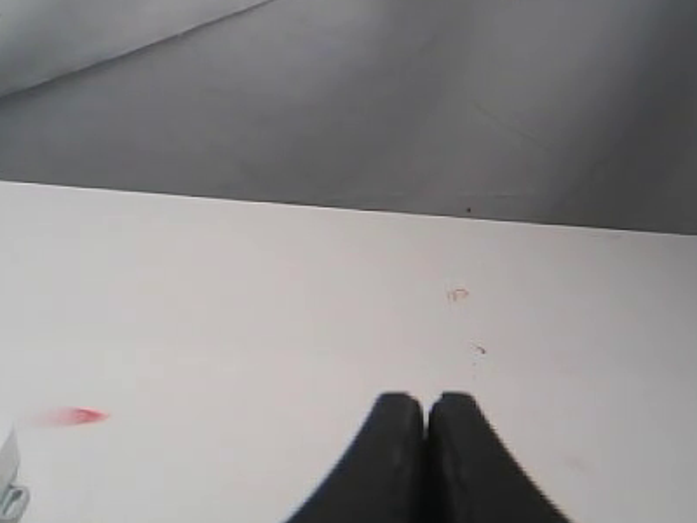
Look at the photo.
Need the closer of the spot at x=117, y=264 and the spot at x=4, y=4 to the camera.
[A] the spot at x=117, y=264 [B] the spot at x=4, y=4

[A] the spot at x=117, y=264

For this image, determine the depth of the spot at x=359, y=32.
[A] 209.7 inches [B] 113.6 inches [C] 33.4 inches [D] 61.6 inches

[C] 33.4 inches

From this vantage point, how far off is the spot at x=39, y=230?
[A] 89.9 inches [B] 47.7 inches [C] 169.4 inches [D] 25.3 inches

[D] 25.3 inches

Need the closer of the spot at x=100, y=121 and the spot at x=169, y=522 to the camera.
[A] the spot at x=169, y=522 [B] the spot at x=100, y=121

[A] the spot at x=169, y=522

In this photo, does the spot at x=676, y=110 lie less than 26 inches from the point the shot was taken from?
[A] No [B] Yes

[A] No

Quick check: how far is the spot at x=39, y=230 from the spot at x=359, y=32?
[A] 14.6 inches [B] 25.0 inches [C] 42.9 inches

[A] 14.6 inches

